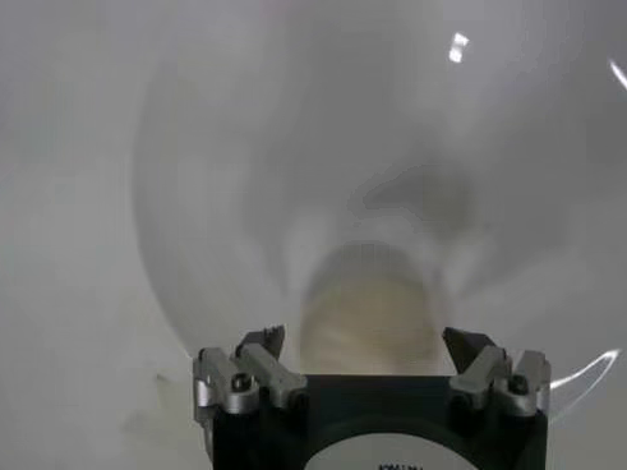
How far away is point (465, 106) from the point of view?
0.248m

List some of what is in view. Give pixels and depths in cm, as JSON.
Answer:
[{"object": "bun", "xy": [367, 319], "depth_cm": 25.7}]

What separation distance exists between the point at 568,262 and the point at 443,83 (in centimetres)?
13.7

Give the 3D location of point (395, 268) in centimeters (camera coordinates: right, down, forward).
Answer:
(5.1, 2.1, 25.7)

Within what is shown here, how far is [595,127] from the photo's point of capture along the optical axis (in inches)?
9.54

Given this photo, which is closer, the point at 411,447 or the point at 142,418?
the point at 411,447

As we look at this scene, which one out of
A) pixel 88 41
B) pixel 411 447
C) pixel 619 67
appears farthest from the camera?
pixel 88 41

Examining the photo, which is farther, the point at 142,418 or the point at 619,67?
the point at 142,418

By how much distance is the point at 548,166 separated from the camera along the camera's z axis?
24.8 centimetres

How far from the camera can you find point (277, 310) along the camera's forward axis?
0.258 meters

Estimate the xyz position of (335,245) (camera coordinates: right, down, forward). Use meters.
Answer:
(0.014, 0.007, 0.256)

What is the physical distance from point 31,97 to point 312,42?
170 mm

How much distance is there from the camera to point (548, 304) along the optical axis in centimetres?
25.4

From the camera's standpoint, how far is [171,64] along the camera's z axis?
0.771 feet

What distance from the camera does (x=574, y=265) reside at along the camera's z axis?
0.825 feet

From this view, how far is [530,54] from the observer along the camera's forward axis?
241 millimetres

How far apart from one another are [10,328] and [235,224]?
153 mm

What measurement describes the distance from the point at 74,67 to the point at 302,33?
0.451 feet
